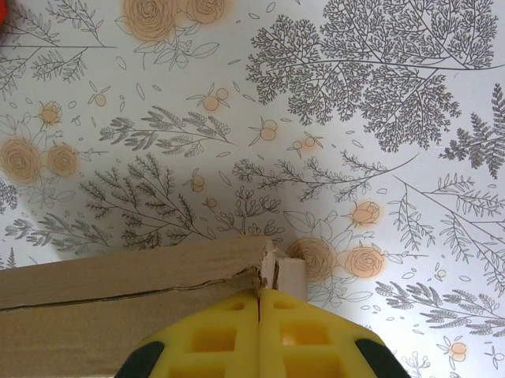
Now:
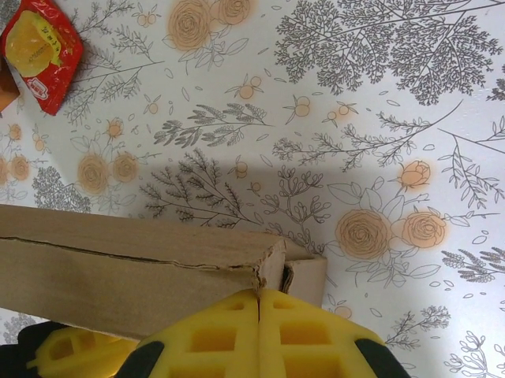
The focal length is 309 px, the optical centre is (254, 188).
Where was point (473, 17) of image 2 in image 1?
[443, 77]
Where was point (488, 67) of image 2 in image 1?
[445, 127]
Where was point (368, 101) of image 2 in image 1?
[335, 137]
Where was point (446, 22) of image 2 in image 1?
[419, 75]
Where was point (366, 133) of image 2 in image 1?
[328, 168]
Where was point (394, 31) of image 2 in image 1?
[371, 72]
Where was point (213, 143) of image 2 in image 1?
[169, 151]
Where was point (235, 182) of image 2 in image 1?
[190, 195]
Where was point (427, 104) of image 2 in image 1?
[388, 151]
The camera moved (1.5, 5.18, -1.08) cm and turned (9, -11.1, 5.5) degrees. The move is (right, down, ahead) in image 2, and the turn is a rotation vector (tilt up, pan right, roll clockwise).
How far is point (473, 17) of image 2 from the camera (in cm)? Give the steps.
Same point in image 1: (443, 77)
Lens distortion: small
Corrected for the turn = (443, 77) rotated by (-9, 11.1, -5.5) degrees = (513, 95)
Disparity in y = 95 - 17 = 78 px
Pixels from centre = 95 - 188 = -93 px
Depth = (focal length × move down - pixels from centre × move ahead) / disparity = (309 × 5.18 - (-93) × (-1.08)) / 78 = (1600.62 - 100.44) / 78 = 1500.18 / 78 = 19.2 cm
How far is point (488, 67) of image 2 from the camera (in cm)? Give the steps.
Same point in image 1: (445, 127)
Lens distortion: small
Corrected for the turn = (445, 127) rotated by (-9, 11.1, -5.5) degrees = (528, 148)
Disparity in y = 148 - 67 = 81 px
Pixels from centre = 148 - 188 = -40 px
Depth = (focal length × move down - pixels from centre × move ahead) / disparity = (309 × 5.18 - (-40) × (-1.08)) / 81 = (1600.62 - 43.2) / 81 = 1557.42 / 81 = 19.2 cm
